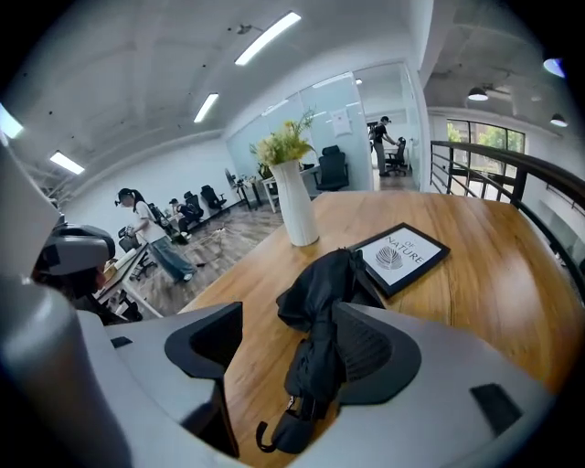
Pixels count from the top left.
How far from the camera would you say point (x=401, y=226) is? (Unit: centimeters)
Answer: Somewhere near 33.6 cm.
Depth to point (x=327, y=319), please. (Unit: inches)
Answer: Maybe 6.6 in.
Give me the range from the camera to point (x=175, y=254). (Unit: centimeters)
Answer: Depth: 163.0 cm.
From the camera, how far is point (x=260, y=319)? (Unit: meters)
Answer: Roughly 0.247 m.
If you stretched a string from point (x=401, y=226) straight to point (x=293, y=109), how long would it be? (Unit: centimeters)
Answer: About 349.3 cm, straight-line.
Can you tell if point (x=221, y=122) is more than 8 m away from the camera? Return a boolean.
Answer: False
